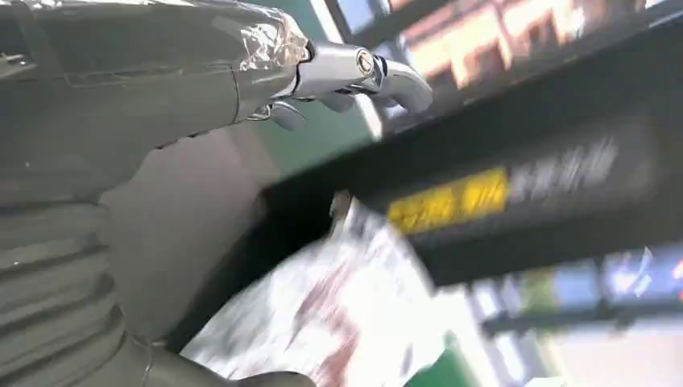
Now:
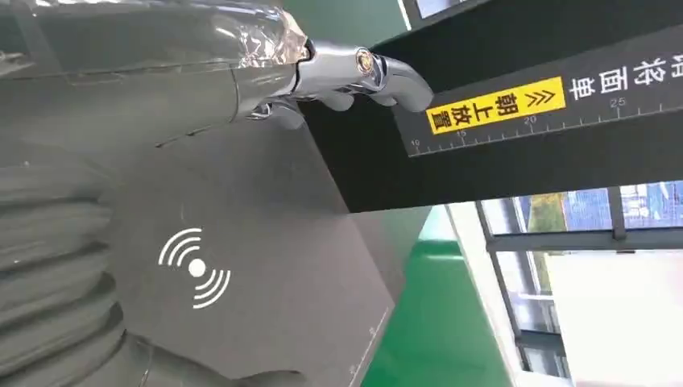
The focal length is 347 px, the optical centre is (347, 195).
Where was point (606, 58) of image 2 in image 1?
[536, 162]
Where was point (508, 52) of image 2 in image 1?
[454, 159]
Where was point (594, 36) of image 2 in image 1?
[523, 145]
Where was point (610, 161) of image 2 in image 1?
[562, 251]
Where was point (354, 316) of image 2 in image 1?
out of view
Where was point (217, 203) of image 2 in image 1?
[186, 313]
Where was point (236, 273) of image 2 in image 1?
out of view
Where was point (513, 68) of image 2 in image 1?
[461, 171]
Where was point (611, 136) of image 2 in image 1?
[557, 228]
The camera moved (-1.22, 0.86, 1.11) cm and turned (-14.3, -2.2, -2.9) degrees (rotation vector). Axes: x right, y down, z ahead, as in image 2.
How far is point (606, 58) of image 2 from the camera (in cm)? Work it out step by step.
Match in image 1: (536, 162)
Lens distortion: small
Corrected for the turn = (536, 162) rotated by (14.3, 2.2, 2.9) degrees = (569, 80)
Disparity in x = 569 − 606 = -37 px
Pixels from centre = 569 − 347 = 222 px
Depth = (focal length × move right − pixels from centre × move ahead) ÷ disparity = (347 × (-1.22) − 222 × 1.11) ÷ (-37) = (-423.34 − 246.42) ÷ (-37) = -669.76 ÷ (-37) = 18.1 cm
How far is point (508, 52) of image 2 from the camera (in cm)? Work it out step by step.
Match in image 1: (454, 159)
Lens distortion: small
Corrected for the turn = (454, 159) rotated by (14.3, 2.2, 2.9) degrees = (480, 72)
Disparity in x = 480 − 508 = -28 px
Pixels from centre = 480 − 347 = 133 px
Depth = (focal length × move right − pixels from centre × move ahead) ÷ disparity = (347 × (-1.22) − 133 × 1.11) ÷ (-28) = (-423.34 − 147.63) ÷ (-28) = -570.97 ÷ (-28) = 20.4 cm
